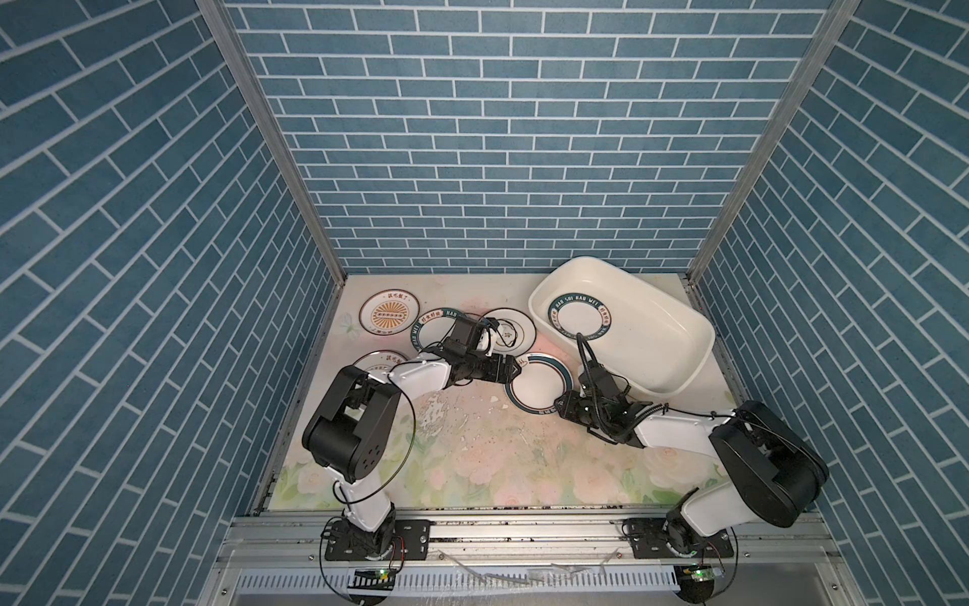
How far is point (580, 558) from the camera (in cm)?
74.0
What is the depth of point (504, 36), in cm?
75.4
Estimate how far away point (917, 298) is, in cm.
59.4
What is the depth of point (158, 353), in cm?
60.4
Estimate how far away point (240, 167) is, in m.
0.81
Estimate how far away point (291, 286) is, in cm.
99.2
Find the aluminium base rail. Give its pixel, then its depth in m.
(276, 554), 0.747 m
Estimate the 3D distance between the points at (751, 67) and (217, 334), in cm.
124.4
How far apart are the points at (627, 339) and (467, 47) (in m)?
0.82
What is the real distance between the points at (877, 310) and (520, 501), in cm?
76.4
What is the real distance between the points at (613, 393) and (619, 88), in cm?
66.8
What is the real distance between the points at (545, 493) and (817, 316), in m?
0.69
